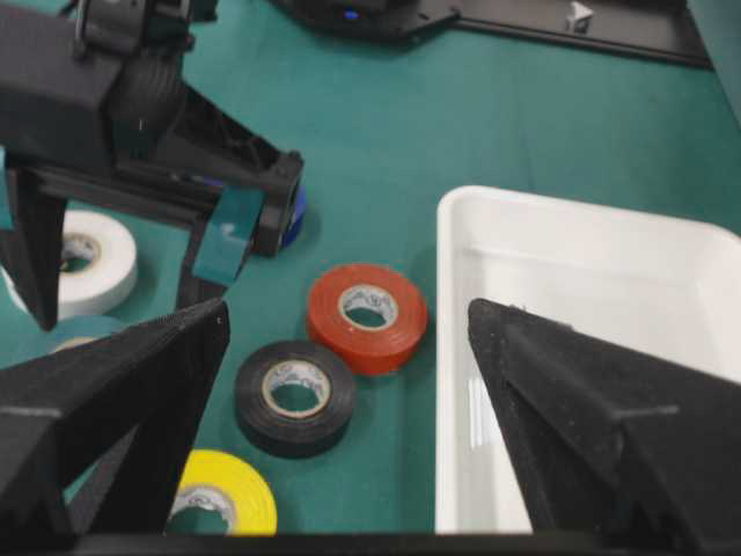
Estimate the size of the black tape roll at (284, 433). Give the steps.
Real size ≈ 6.3 cm
Opposite edges: (235, 399), (354, 399)
Apparent size = 354 - 235 = 119 px
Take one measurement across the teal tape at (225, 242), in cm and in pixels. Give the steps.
Real size ≈ 1.8 cm
Opposite edges: (207, 226), (248, 241)
Apparent size = √((248 - 207)² + (241 - 226)²) = 44 px
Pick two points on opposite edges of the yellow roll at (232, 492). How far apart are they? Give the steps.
Real size ≈ 2.7 cm
Opposite edges: (223, 517), (244, 462)
Apparent size = √((244 - 223)² + (517 - 462)²) = 59 px
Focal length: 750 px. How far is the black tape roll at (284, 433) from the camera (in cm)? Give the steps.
Distance = focal length × real size / apparent size = 750 × 6.3 / 119 = 39.7 cm
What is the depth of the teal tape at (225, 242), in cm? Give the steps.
Distance = focal length × real size / apparent size = 750 × 1.8 / 44 = 30.7 cm
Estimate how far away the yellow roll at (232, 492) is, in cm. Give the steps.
Distance = focal length × real size / apparent size = 750 × 2.7 / 59 = 34.3 cm
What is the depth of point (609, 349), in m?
0.111
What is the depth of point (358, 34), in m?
0.662
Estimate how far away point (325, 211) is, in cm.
52.1
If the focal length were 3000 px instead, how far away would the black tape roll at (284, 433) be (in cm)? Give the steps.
Distance = focal length × real size / apparent size = 3000 × 6.3 / 119 = 158.8 cm
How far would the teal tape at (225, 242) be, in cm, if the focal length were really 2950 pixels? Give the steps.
Distance = focal length × real size / apparent size = 2950 × 1.8 / 44 = 120.7 cm
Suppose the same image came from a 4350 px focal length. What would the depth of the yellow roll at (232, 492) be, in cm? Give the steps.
Distance = focal length × real size / apparent size = 4350 × 2.7 / 59 = 199.1 cm
